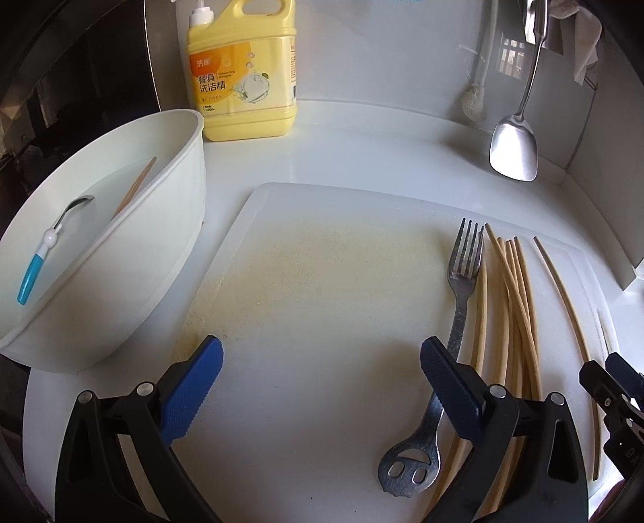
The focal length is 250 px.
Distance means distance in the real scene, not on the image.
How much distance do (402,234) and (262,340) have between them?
0.379ft

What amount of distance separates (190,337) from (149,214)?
6.8 centimetres

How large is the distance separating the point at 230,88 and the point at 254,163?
112 millimetres

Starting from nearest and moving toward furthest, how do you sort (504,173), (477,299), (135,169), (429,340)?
1. (429,340)
2. (477,299)
3. (135,169)
4. (504,173)

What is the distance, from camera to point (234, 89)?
8.94 inches

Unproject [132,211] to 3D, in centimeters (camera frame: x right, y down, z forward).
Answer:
(-8.3, -2.6, 8.3)

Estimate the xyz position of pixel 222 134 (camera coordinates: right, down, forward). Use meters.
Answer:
(-0.135, -0.182, 0.278)

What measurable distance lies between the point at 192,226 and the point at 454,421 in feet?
0.59

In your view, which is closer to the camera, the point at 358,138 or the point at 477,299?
the point at 477,299

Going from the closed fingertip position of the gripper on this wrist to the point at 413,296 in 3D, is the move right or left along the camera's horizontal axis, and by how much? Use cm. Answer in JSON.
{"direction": "right", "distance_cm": 5.3}

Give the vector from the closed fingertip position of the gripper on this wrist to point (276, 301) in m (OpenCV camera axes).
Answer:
(-0.025, -0.017, 0.001)

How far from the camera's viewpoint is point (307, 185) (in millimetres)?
201

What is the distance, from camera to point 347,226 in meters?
0.17

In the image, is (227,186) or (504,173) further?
(504,173)

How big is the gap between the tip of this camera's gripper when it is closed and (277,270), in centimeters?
4.5

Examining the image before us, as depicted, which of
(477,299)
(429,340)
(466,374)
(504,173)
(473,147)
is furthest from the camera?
(473,147)

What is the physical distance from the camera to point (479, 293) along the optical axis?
0.434 ft

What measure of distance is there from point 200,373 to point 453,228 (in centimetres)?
18.9

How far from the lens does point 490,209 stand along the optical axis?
21.1cm

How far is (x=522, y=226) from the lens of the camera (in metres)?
0.20

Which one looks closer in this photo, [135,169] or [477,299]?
[477,299]

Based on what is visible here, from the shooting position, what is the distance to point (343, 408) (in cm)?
9.8

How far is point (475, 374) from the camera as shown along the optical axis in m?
0.07

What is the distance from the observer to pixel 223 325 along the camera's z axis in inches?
4.80

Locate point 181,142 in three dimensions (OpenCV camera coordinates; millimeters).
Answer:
(-146, -131, 200)

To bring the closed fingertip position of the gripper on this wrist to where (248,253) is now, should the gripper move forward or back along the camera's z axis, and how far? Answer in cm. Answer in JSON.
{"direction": "forward", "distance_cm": 2.2}

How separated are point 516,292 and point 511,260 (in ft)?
0.13
